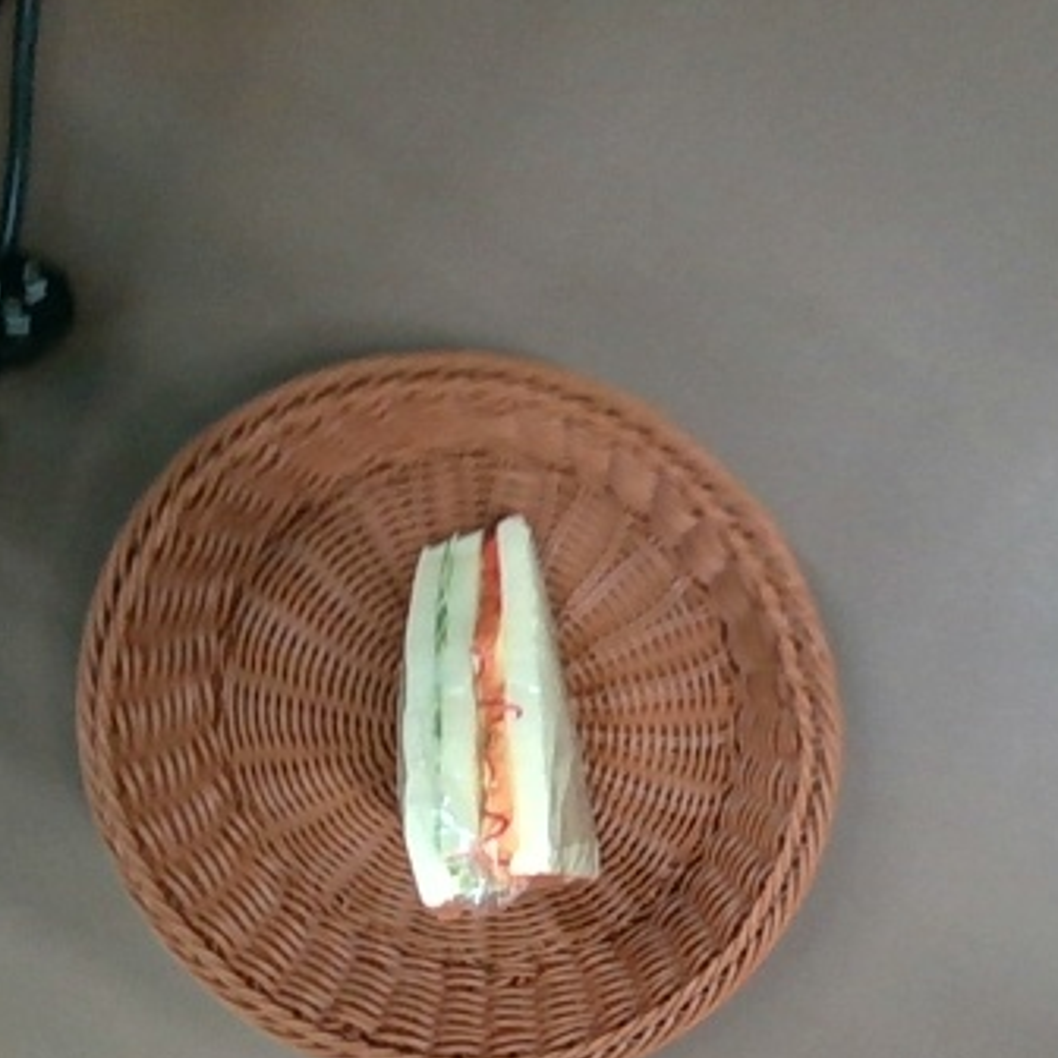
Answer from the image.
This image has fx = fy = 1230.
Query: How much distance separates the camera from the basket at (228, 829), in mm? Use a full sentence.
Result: The camera is separated from the basket at (228, 829) by 514 mm.
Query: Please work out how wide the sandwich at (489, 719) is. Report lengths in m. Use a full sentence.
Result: To grasp the sandwich at (489, 719), the gripper must open about 0.061 m.
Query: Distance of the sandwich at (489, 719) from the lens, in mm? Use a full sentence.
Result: The distance between the lens and the sandwich at (489, 719) is 430 mm.
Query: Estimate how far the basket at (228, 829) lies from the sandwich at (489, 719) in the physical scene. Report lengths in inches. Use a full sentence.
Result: From the sandwich at (489, 719) to the basket at (228, 829) it is 6.2 in.
